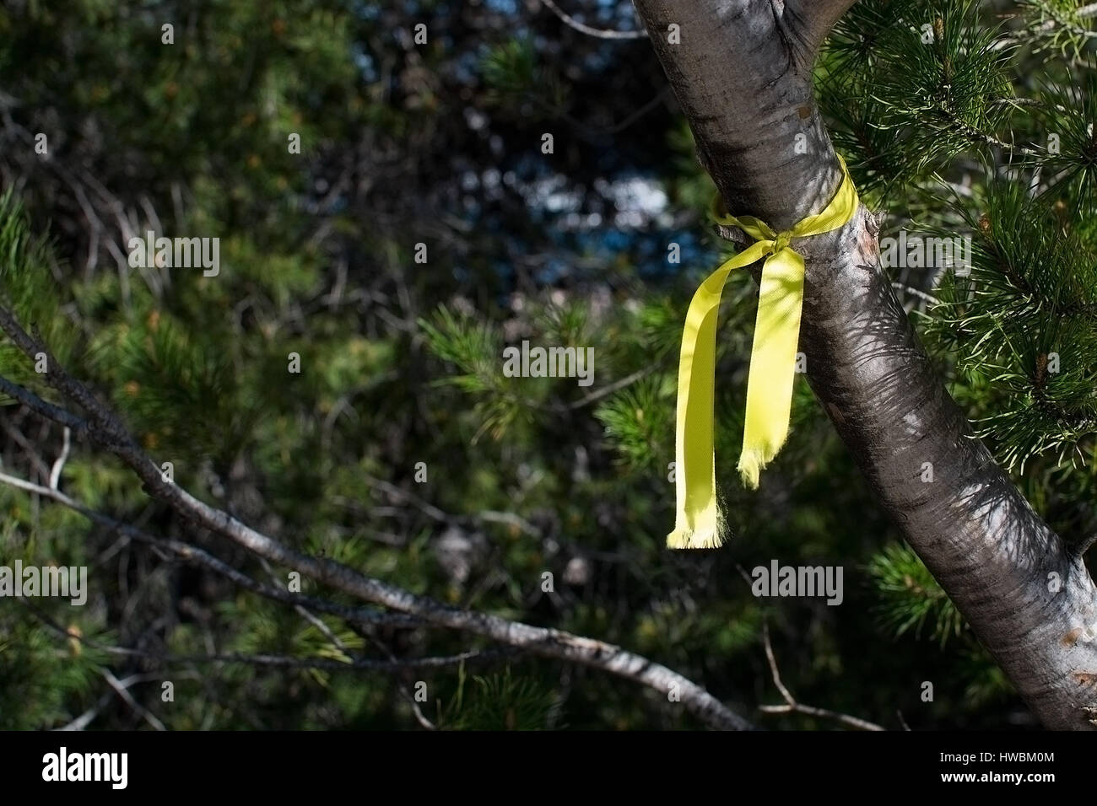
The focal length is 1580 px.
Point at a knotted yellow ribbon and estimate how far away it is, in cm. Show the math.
Location: (759, 376)
Opposite edges: (680, 547), (838, 159)
Span in pixels = √((838 - 680)² + (547 - 159)²) = 419 px
True span ≈ 24.0 cm
Distance = focal length × true span / span in pixels = 1580 × 24.0 / 419 = 90.5 cm
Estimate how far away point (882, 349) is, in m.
0.91
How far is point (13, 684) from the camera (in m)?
1.27
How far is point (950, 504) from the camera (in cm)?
93.3
